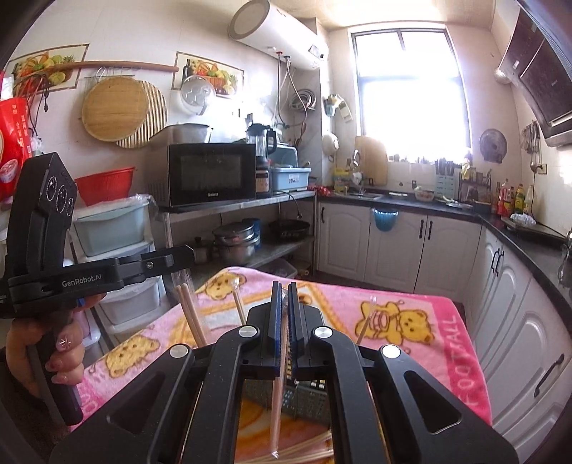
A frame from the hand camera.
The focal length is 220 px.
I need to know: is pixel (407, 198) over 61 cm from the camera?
Yes.
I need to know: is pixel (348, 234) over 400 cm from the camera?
No.
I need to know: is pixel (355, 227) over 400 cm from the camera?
No.
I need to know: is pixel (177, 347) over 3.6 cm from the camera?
Yes.
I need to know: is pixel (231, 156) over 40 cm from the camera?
Yes.
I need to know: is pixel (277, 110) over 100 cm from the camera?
Yes.
